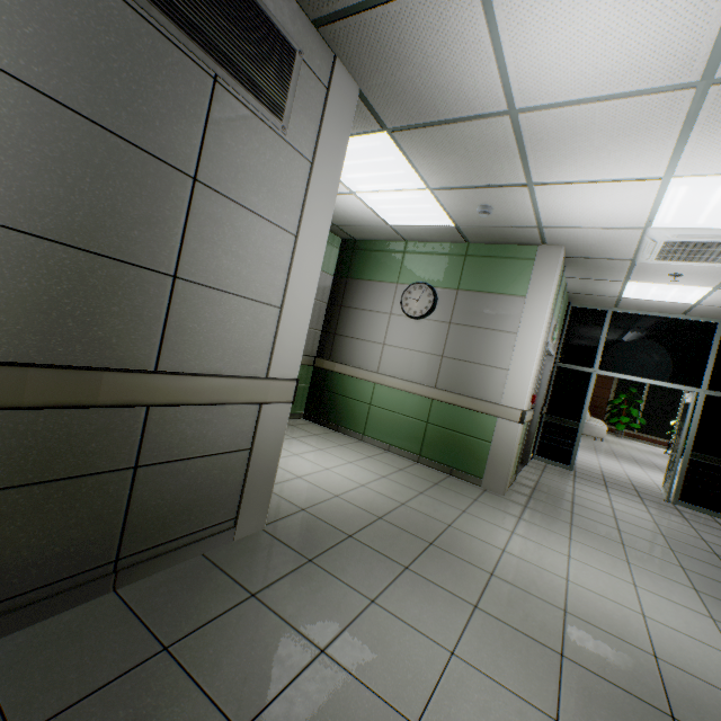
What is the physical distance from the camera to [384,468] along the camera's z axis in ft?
15.6

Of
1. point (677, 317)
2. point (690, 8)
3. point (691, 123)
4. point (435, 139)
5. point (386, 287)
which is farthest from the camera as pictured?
point (677, 317)

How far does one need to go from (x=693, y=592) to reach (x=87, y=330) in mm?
4955

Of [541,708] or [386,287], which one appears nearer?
[541,708]

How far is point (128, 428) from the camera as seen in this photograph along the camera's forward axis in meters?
1.75

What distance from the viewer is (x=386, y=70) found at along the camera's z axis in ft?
7.76

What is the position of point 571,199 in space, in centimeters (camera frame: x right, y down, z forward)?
(202, -153, 344)

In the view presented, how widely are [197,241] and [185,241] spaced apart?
0.22 ft

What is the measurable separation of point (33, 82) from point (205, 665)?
2336 millimetres

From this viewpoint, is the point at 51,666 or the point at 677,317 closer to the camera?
the point at 51,666

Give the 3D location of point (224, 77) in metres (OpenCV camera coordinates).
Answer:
(-0.67, -1.40, 1.78)

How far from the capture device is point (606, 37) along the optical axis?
1.84 metres

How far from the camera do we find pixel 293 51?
2.08 metres

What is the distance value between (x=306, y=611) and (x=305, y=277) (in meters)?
2.03

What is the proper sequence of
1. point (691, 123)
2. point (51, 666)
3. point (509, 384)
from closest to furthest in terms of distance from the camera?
point (51, 666)
point (691, 123)
point (509, 384)

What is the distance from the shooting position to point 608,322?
23.0 feet

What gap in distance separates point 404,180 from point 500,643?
12.9 ft

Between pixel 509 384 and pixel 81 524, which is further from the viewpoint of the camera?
pixel 509 384

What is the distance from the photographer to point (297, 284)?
247cm

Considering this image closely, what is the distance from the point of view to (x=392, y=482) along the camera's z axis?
14.0 ft

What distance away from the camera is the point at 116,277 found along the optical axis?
1.57 metres

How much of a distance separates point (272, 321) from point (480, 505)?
3289 mm

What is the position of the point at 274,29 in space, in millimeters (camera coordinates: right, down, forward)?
(-467, -1790, 1952)
